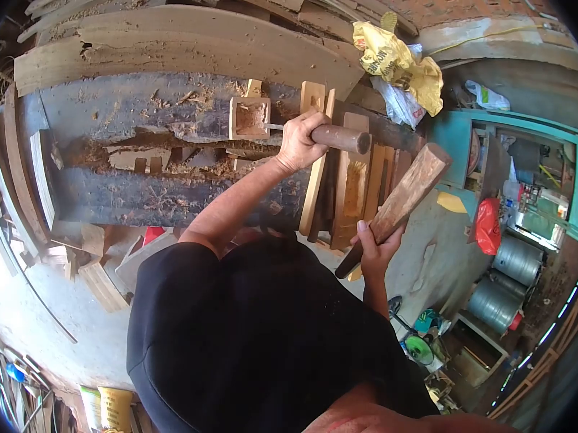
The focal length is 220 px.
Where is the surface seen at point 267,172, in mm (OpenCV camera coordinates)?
(-36, -73, 364)

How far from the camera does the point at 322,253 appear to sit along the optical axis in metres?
1.459

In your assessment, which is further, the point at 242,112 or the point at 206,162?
the point at 206,162

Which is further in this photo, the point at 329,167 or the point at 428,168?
the point at 329,167

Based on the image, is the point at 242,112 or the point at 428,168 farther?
the point at 242,112

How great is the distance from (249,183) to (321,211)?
320 millimetres

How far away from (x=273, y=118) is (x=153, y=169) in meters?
0.352

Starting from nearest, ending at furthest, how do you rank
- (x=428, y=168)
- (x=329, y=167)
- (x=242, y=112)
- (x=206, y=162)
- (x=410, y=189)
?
(x=428, y=168)
(x=410, y=189)
(x=242, y=112)
(x=329, y=167)
(x=206, y=162)

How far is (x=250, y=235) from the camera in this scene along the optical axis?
0.437 m

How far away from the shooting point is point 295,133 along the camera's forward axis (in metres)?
0.331

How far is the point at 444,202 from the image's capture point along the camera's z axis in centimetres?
187.1

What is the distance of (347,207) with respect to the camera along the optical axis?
62.9cm

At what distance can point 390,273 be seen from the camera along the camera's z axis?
2015mm

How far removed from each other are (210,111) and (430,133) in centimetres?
154.8

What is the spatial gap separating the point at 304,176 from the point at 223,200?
0.981ft

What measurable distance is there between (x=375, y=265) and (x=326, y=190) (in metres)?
0.316

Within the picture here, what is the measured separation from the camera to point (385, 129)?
2.036 feet

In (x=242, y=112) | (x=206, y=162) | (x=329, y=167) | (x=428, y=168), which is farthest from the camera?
(x=206, y=162)

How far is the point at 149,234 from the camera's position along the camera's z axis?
2.322 feet

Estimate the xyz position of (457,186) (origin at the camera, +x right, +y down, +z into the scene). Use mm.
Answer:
(1193, -214, 1235)

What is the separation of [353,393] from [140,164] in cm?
65.0

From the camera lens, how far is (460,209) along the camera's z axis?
206.6 cm

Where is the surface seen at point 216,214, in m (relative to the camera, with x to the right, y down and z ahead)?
(-0.112, -0.004, 0.332)
